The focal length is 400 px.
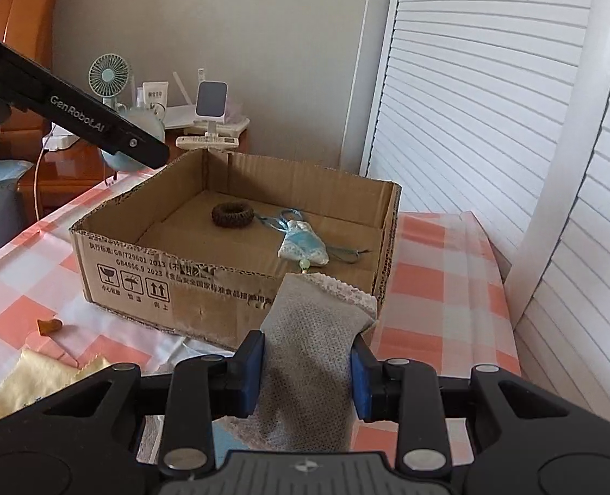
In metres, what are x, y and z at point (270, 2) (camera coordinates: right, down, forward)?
(-0.090, -0.633, 0.911)

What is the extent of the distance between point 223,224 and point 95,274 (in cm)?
17.0

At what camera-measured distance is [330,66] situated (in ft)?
3.36

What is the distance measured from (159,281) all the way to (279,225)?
0.20 meters

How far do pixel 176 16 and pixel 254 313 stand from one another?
0.94 metres

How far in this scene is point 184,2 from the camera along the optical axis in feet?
2.87

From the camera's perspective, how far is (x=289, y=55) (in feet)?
3.27

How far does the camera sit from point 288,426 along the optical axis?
118 millimetres

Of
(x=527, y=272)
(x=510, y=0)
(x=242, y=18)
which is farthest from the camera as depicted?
(x=242, y=18)

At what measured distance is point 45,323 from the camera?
0.29 meters

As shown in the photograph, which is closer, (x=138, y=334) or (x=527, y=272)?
(x=138, y=334)

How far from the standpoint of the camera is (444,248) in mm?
483

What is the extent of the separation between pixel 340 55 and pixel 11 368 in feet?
3.38

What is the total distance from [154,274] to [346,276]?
179 millimetres

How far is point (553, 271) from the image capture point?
370mm

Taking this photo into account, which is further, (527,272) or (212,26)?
(212,26)

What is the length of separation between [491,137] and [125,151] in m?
0.52

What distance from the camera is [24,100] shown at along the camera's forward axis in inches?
5.69

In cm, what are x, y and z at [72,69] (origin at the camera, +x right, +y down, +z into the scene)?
(-64.1, -49.0, 90.7)

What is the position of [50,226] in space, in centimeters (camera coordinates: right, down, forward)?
(-31.0, -2.6, 42.5)

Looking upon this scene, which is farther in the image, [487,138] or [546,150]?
[487,138]

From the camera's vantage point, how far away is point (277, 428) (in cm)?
11.9

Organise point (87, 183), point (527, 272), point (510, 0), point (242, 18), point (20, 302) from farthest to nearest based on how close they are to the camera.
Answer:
point (242, 18)
point (87, 183)
point (510, 0)
point (527, 272)
point (20, 302)
